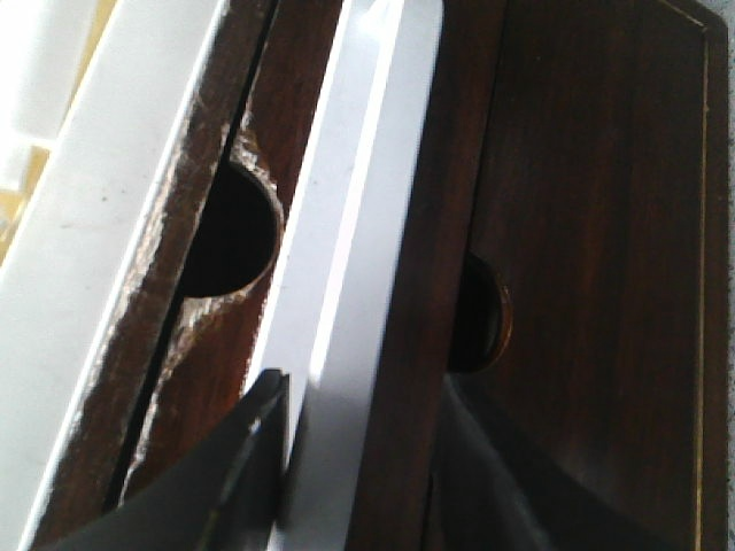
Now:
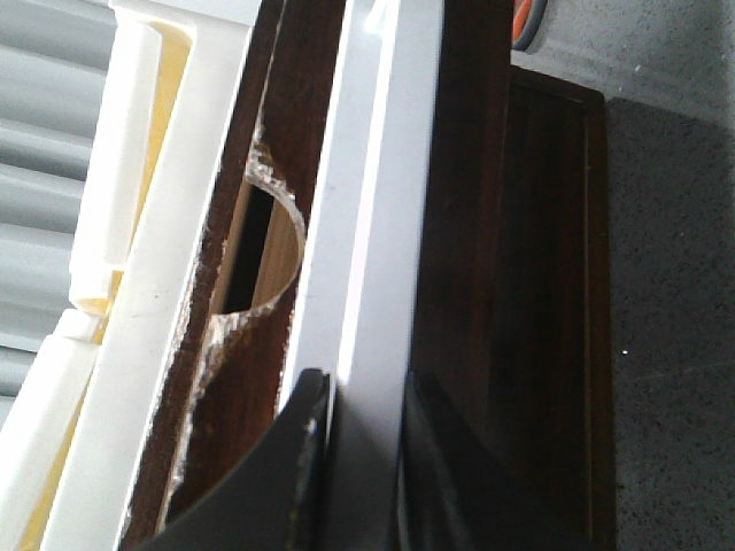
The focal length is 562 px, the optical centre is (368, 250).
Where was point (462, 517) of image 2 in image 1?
on the gripper
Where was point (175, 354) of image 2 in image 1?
[130, 296]
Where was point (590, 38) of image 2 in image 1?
out of view
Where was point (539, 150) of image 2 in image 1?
[654, 75]
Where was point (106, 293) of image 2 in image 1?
[17, 182]
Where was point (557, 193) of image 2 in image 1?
[677, 134]
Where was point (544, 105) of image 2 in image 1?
[659, 18]
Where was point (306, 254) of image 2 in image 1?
moved
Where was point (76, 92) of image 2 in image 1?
out of view
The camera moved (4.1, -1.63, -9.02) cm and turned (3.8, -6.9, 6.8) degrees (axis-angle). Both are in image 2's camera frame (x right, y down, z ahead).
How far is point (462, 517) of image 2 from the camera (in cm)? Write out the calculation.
Match in image 1: it moves with the camera, so can't triangulate
Depth by eye ~ 6.4 cm
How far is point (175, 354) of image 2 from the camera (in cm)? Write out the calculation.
Match in image 1: (130, 296)
Lens distortion: small
Without the rotation = (130, 296) rotated by (-3.8, 6.9, -6.8) degrees = (213, 354)
Shift in x = 213 - 175 = 38 px
Pixels from centre = 213 - 368 = -155 px
Depth = (focal length * move right - pixels from centre * move ahead) / shift = (562 * 4.1 - (-155) * (-9.02)) / 38 = (2304.2 - 1398.1) / 38 = 906.1 / 38 = 23.8 cm
